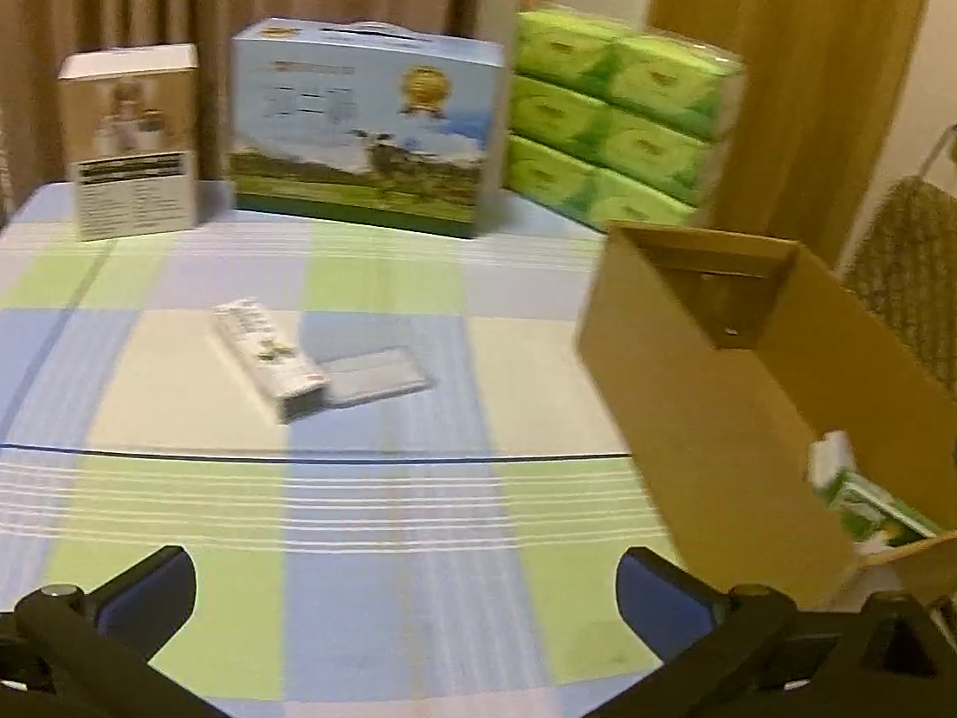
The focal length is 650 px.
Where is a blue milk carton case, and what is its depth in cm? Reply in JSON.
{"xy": [369, 126], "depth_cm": 62.3}
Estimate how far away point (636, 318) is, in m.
0.450
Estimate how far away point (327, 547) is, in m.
0.384
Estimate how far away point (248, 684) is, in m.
0.307
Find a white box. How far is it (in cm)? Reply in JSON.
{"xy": [135, 139], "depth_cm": 56.3}
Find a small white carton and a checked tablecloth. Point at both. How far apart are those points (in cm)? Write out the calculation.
Small white carton: at (271, 359), depth ≈ 47.0 cm
Checked tablecloth: at (339, 539), depth ≈ 39.0 cm
Difference across the image ≈ 12.8 cm
Depth difference = 47.0 - 39.0 = 8.0 cm
Distance = √(difference across the image² + depth difference²) = √(12.8² + 8.0²) = 15.1 cm
